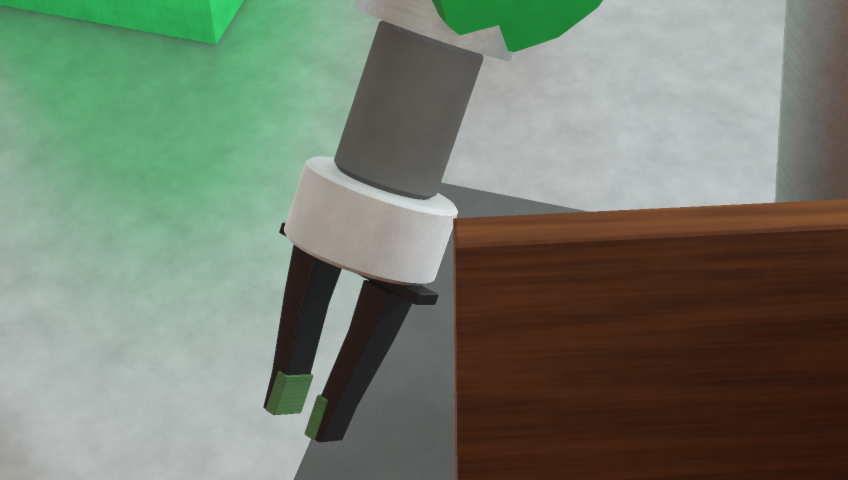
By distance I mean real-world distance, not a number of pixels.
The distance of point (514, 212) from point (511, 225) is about 67 cm.
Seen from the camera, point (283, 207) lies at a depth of 245 cm.
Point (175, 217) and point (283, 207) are 18 cm apart.
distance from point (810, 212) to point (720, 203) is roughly 196 cm
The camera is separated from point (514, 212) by 118 cm.
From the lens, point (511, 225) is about 51 cm away.
